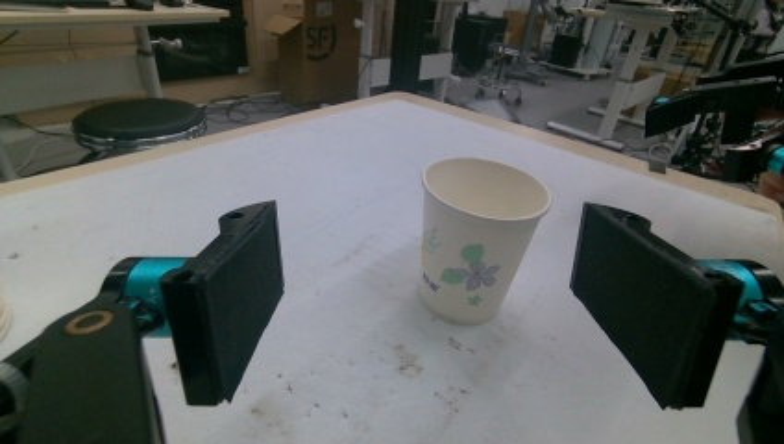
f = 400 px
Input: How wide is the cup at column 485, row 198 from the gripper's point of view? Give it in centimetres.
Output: approximately 5.6 centimetres
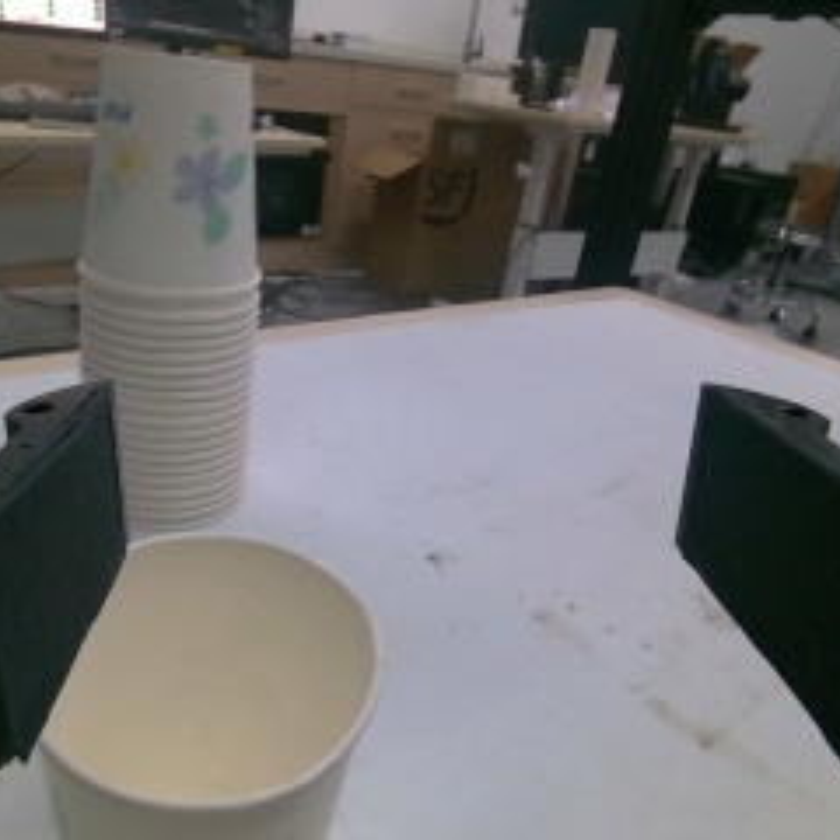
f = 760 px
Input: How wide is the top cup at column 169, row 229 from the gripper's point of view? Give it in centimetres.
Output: approximately 5.8 centimetres
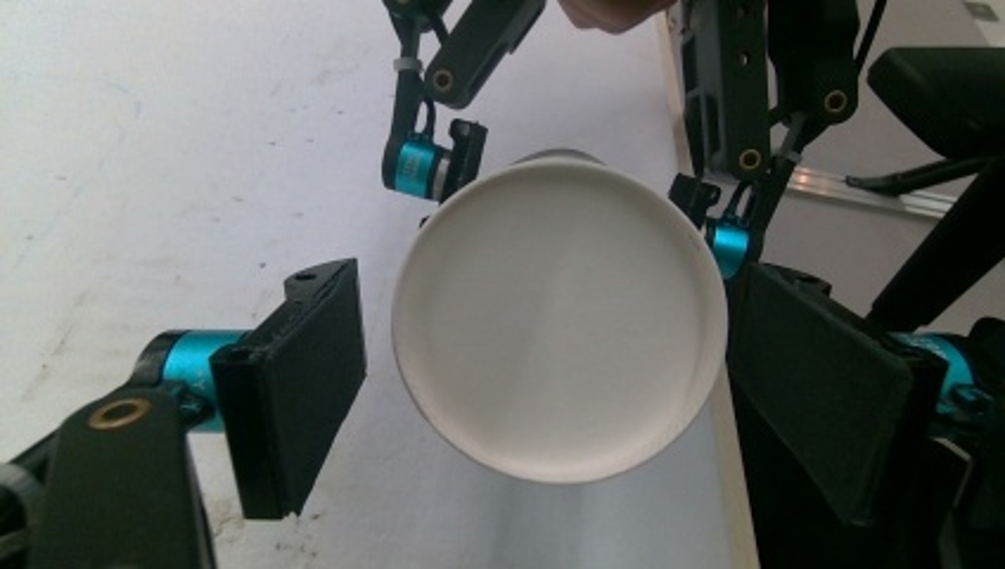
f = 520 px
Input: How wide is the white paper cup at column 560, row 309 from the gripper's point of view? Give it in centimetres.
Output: approximately 5.2 centimetres
